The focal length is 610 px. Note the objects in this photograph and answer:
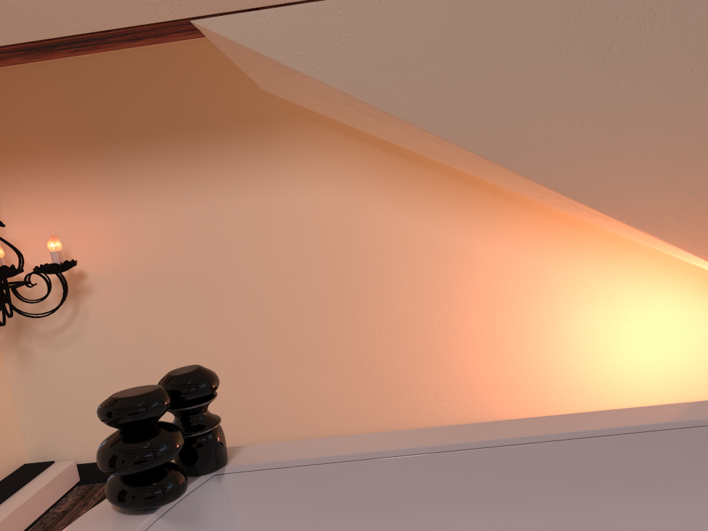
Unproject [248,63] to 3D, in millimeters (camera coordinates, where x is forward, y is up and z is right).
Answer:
(1571, 580, -270)

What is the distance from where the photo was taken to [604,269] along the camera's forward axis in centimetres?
263

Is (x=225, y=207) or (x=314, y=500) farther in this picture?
(x=225, y=207)

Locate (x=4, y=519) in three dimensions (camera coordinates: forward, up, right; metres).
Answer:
(2.37, -0.89, -1.35)

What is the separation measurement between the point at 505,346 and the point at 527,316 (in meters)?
0.17

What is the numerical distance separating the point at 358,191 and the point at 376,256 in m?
0.29

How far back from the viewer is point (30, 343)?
283 centimetres

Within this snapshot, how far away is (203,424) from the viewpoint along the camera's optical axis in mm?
1177

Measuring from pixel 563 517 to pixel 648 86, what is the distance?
38.8 inches

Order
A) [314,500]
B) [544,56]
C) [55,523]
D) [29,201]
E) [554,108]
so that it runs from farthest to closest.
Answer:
[29,201], [55,523], [554,108], [544,56], [314,500]

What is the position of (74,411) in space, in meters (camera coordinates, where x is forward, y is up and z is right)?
(2.88, -0.57, -1.31)

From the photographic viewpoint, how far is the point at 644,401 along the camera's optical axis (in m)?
2.73

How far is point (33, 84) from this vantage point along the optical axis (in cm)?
266

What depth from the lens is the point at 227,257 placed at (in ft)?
8.89

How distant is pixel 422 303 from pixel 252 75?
1.29 meters

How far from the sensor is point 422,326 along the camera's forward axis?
8.91 feet

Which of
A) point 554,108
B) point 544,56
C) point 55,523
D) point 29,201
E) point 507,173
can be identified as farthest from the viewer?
point 29,201

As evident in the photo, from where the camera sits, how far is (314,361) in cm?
277

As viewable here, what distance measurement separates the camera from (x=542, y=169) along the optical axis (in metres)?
1.58

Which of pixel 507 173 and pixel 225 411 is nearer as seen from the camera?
pixel 507 173

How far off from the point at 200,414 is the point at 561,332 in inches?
76.0

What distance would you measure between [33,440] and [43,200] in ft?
3.75
